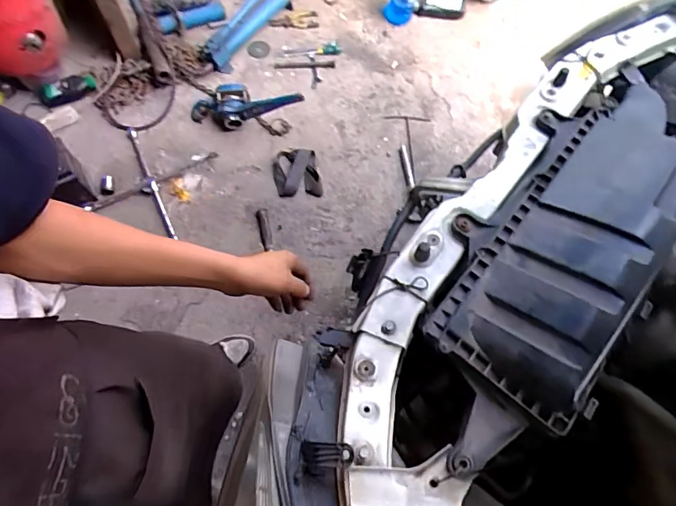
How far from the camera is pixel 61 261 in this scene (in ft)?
1.422

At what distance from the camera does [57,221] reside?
1.420ft

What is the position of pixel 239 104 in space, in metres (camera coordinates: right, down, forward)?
(-0.355, -0.536, 1.646)

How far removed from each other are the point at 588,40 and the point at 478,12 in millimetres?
1440

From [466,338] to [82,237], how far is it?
17.46 inches

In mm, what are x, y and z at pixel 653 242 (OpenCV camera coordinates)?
(410, -14, 591)

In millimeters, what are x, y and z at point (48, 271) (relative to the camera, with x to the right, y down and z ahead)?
(-273, 18, 431)

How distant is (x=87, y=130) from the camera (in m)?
1.637

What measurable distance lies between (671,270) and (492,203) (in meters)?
0.280

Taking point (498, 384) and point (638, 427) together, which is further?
point (638, 427)

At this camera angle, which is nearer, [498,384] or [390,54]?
[498,384]

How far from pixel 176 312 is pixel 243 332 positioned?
0.750 ft

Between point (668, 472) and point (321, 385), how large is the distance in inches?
20.28

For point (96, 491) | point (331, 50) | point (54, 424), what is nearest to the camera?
point (54, 424)

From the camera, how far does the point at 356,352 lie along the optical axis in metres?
0.614

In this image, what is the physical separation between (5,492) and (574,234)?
2.056 ft

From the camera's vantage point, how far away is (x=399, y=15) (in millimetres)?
2023

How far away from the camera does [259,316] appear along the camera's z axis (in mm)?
1483

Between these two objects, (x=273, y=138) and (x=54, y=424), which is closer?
(x=54, y=424)

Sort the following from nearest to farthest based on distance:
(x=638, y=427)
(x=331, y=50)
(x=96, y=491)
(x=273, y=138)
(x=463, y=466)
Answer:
(x=96, y=491), (x=463, y=466), (x=638, y=427), (x=273, y=138), (x=331, y=50)

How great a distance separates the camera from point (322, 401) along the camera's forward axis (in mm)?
616

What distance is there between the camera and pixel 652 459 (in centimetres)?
65.1

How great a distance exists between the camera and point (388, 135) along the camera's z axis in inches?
70.74
